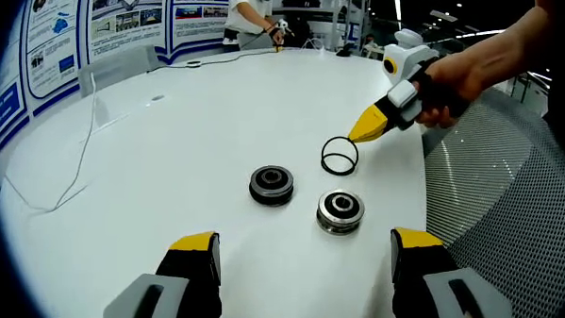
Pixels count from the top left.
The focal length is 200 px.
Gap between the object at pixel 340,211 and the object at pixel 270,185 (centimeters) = 2.8
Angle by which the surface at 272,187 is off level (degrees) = 13
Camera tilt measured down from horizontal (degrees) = 37
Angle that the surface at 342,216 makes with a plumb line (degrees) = 76
